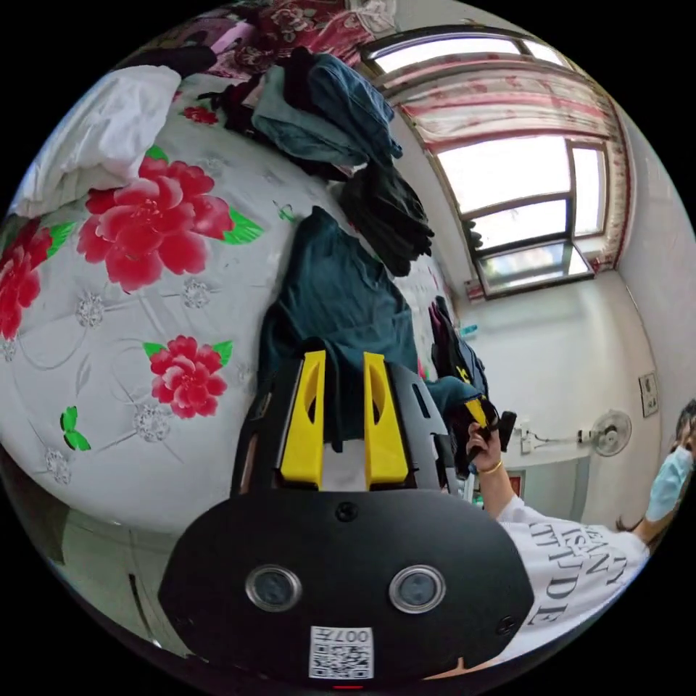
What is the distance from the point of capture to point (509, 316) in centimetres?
236.9

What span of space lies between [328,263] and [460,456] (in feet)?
4.125

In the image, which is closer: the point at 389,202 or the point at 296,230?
the point at 296,230

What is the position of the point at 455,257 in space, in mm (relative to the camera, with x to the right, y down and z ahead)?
(1373, -1244, 2272)

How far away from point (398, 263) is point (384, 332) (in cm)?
37.0

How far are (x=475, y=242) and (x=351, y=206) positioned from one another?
2.759 metres

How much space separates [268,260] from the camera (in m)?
0.331

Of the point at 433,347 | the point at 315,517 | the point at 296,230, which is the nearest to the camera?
the point at 315,517

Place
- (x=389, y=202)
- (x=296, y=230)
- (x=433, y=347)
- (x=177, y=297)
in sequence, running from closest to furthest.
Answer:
(x=177, y=297), (x=296, y=230), (x=389, y=202), (x=433, y=347)

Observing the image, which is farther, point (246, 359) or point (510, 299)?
point (510, 299)

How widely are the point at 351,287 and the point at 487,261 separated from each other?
3.104 m

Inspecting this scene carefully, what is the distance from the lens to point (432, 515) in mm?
45

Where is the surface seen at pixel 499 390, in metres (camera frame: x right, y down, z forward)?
(2.018, 0.494, 2.298)

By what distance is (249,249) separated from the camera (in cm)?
29.9

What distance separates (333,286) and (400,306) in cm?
39.5

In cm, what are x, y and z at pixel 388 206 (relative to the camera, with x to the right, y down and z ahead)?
(13.6, -51.3, 59.6)

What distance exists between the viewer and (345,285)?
504 millimetres

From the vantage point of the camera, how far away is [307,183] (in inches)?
18.28

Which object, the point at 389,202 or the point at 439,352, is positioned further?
the point at 439,352

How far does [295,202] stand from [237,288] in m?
0.306

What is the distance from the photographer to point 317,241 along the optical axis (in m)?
0.382

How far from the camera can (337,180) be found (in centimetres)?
53.5

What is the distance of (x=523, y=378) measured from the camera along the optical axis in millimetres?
2098
